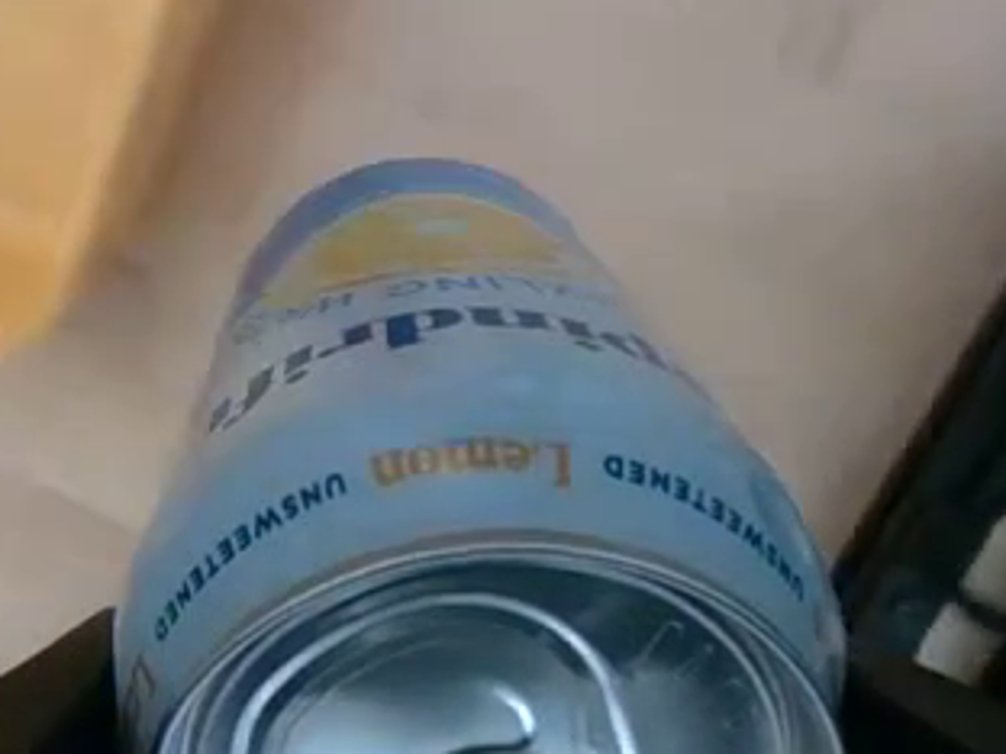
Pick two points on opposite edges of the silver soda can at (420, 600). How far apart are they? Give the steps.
Actual size ≈ 5.6 cm
Edges: (127, 600), (833, 600)
Apparent size = 833 − 127 = 706 px
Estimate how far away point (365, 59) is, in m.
0.276
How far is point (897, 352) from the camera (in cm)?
28.3
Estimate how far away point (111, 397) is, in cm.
30.8
